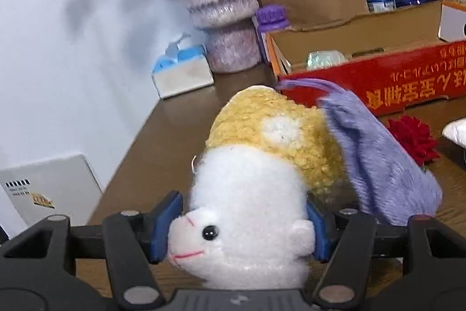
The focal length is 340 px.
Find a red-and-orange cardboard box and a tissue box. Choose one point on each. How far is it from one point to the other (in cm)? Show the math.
Red-and-orange cardboard box: at (412, 55), depth ≈ 30.3 cm
Tissue box: at (179, 76), depth ≈ 57.3 cm
Offset in the image plane ≈ 28.1 cm
Depth offset = 57.3 - 30.3 = 27.0 cm
Total distance = √(offset in the image plane² + depth offset²) = √(28.1² + 27.0²) = 39.0 cm
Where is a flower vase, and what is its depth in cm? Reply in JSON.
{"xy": [223, 5], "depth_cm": 55.2}
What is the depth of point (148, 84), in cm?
75.6
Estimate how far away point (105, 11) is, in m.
0.686
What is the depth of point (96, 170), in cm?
86.9
